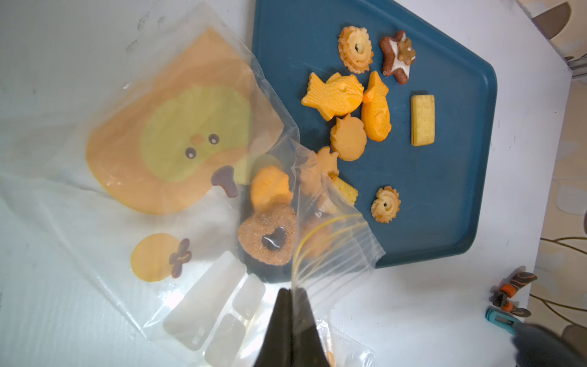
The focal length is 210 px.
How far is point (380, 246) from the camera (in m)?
0.247
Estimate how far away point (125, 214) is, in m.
0.140
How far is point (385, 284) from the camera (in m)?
0.264
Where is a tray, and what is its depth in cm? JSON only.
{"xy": [444, 206], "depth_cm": 29.6}
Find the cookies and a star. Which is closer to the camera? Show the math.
Cookies: at (333, 98), depth ≈ 18.2 cm
Star: at (397, 57), depth ≈ 21.4 cm
Compare the depths: 18.2 < 21.4
Closer: cookies
